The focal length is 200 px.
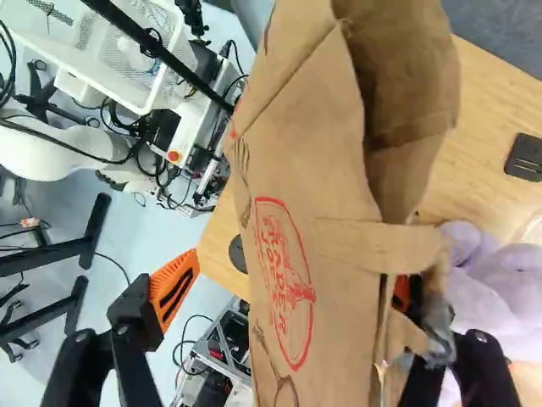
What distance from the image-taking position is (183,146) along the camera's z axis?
0.624 m

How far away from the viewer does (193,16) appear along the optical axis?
583mm

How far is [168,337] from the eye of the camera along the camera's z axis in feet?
4.424

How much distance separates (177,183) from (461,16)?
4.012ft

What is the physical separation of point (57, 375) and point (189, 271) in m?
0.086

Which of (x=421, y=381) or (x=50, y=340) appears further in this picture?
(x=50, y=340)

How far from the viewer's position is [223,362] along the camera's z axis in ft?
2.366

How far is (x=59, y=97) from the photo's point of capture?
50.45 inches

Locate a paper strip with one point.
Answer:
(373,247)

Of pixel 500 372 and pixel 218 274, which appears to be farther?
pixel 218 274

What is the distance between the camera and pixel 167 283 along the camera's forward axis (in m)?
0.132

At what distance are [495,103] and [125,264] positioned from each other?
5.847ft

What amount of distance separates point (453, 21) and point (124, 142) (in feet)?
2.680

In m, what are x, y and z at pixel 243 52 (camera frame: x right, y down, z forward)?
(-0.178, -0.810, 1.036)

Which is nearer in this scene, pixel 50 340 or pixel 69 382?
pixel 69 382

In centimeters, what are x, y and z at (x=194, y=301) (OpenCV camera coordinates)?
(-52.5, 56.7, 127.1)

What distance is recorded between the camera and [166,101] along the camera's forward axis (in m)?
0.447

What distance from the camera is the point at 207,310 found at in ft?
4.138
